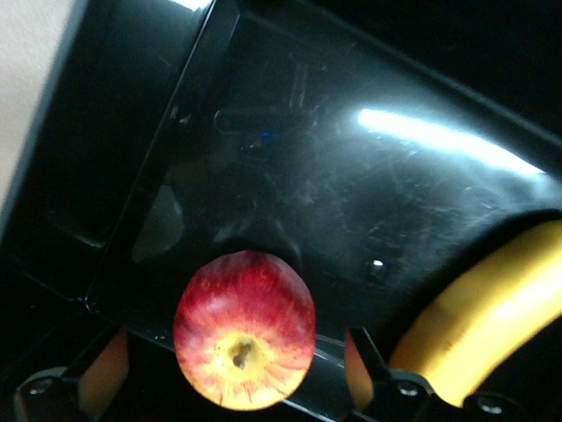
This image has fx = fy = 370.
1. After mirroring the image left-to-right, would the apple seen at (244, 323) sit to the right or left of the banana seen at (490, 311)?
Right
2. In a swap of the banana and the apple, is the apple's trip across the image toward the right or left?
Right
